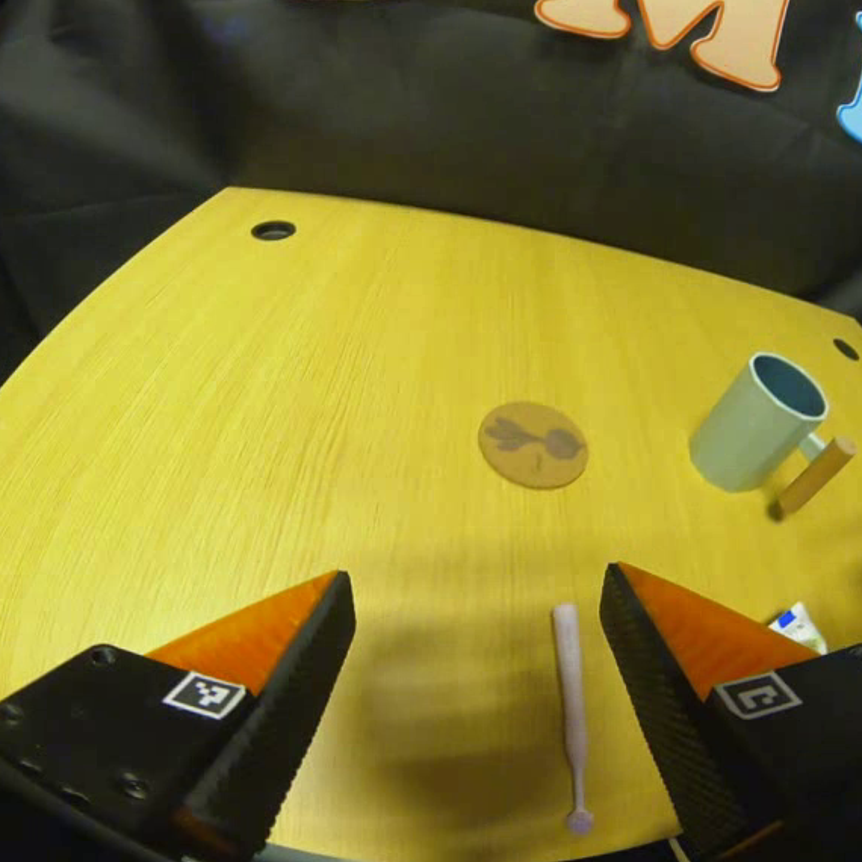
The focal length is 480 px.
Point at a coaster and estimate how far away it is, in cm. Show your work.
Position in the image: (533, 443)
Edges: (478, 445), (586, 445)
Size in the image = 586 - 478 = 108 px
Real size ≈ 8.0 cm
Distance = focal length × real size / size in the image = 480 × 8.0 / 108 = 35.6 cm
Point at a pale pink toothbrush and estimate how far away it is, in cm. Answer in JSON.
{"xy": [570, 710], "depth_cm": 19.4}
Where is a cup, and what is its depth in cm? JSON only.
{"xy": [756, 419], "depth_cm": 29.7}
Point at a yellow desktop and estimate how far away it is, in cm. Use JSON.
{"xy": [301, 431], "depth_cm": 31.1}
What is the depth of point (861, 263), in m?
0.621
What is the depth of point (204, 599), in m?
0.205
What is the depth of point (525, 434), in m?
0.344
